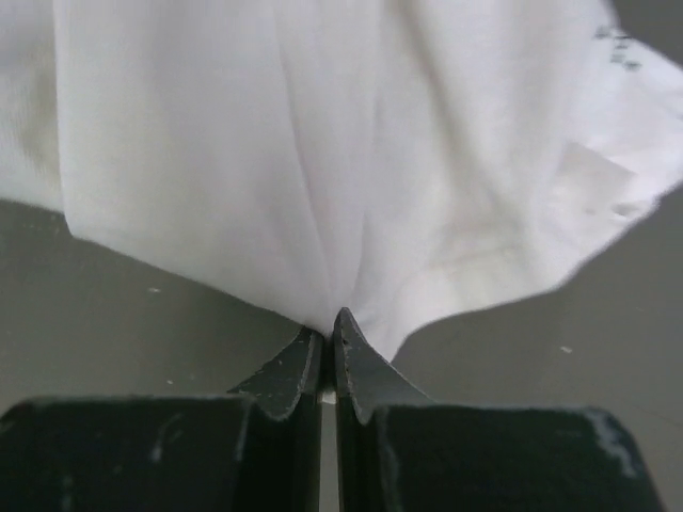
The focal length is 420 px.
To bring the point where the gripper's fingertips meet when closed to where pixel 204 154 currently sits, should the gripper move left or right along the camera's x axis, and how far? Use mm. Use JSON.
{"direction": "left", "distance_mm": 52}

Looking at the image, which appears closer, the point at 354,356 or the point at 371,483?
the point at 371,483

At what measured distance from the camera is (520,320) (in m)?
0.20

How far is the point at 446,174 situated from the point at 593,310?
10.8 centimetres

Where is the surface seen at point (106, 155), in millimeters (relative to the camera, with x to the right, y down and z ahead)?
(-91, -41, 161)

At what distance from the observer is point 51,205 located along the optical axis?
16.6cm

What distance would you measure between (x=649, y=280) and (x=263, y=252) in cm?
19.7

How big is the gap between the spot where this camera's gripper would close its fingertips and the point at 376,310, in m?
0.04

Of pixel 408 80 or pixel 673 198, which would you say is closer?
pixel 408 80

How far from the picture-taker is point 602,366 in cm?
21.5

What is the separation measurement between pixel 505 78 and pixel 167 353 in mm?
184

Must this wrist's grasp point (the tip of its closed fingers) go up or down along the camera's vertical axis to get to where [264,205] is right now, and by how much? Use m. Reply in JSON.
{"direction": "up", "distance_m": 0.043}

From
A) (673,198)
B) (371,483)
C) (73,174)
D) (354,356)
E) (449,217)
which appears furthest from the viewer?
(673,198)

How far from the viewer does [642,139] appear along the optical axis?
192 millimetres

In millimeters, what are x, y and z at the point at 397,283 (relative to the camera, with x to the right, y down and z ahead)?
(25, 11, 187)

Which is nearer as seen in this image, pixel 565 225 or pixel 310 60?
pixel 310 60

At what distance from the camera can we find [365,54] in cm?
17.1

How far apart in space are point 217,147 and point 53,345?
0.11m

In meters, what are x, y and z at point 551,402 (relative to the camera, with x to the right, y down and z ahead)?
(0.107, 0.073, 0.211)

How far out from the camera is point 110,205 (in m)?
0.16

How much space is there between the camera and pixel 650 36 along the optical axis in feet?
0.67

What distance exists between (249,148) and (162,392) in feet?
0.36

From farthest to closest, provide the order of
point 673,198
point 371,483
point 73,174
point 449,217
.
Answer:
point 673,198 → point 449,217 → point 73,174 → point 371,483

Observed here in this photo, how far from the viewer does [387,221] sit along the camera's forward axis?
0.602 feet

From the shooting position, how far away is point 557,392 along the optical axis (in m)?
0.21

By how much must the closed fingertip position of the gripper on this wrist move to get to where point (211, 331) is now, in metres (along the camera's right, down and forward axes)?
(-0.053, 0.011, 0.033)

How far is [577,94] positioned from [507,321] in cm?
10.8
